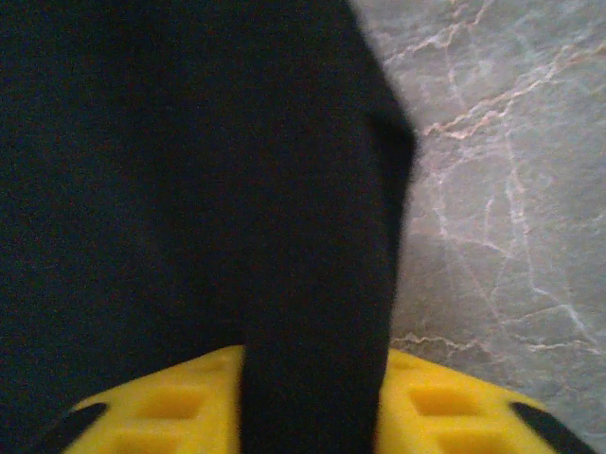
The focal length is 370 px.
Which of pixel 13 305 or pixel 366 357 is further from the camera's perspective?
pixel 13 305

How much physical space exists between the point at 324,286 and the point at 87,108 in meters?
0.07

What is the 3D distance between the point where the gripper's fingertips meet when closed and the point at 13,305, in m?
0.08

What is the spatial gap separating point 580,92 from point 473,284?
4.5 centimetres

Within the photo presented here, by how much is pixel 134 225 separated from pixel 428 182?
6.8 centimetres

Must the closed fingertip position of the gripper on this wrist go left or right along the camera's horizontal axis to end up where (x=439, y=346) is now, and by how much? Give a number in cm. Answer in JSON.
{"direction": "right", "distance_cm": 3.2}

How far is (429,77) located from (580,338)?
0.225ft

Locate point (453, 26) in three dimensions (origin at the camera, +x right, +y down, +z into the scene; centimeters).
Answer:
(3.0, -4.0, 7.4)

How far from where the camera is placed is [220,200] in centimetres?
8.0

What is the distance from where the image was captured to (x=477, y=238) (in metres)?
0.08

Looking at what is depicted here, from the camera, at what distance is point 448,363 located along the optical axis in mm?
89

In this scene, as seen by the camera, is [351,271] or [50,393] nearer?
[351,271]

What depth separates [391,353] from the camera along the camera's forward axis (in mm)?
83

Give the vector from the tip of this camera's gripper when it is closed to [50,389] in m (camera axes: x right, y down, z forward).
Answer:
(-0.068, 0.008, 0.003)

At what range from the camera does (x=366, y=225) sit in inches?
2.90

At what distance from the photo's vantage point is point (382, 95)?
7.6cm

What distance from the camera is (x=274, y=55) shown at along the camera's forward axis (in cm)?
7.3

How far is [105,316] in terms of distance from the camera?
91 millimetres

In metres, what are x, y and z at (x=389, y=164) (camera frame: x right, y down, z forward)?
(0.018, -0.013, 0.079)

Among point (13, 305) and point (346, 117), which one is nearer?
point (346, 117)

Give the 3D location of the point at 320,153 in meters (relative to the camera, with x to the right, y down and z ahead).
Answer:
(0.003, -0.014, 0.072)

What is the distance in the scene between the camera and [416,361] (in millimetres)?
79

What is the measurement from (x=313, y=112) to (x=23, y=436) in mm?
118

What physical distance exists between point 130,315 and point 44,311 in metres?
0.02
